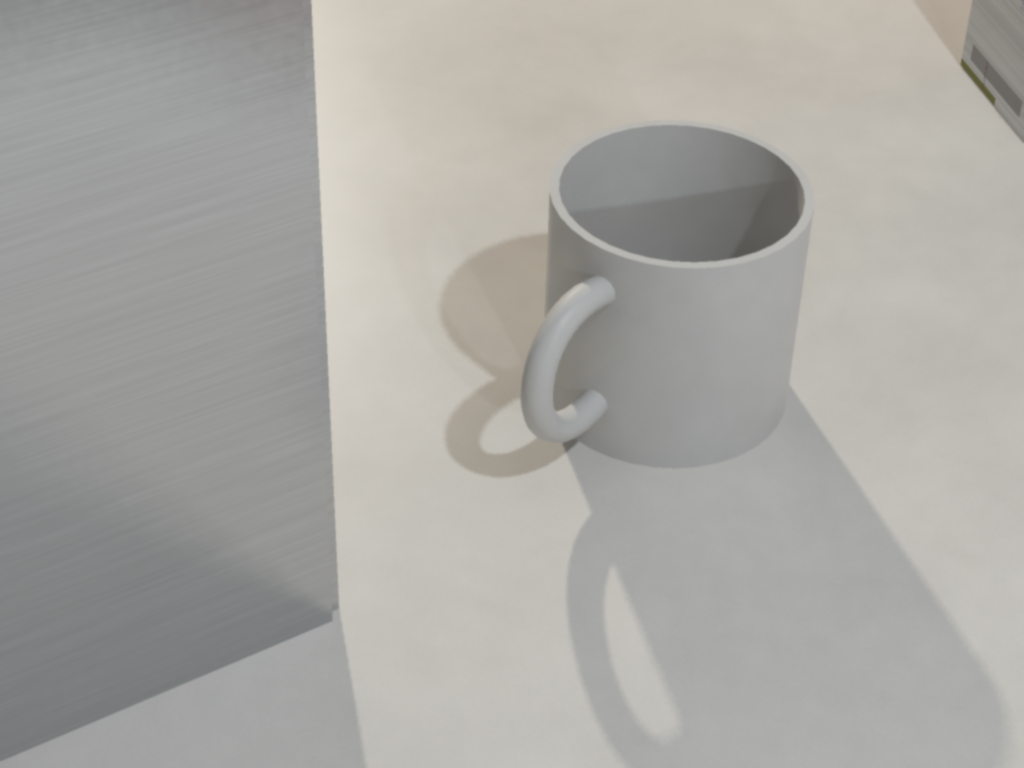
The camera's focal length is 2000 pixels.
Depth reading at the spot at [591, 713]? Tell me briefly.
Roughly 57 centimeters.

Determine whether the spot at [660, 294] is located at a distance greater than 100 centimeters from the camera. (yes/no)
No.

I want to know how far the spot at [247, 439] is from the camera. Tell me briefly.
Roughly 53 centimeters.

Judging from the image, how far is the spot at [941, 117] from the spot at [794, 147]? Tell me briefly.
Just about 7 centimeters.

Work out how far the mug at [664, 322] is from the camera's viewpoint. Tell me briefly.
Around 61 centimeters.

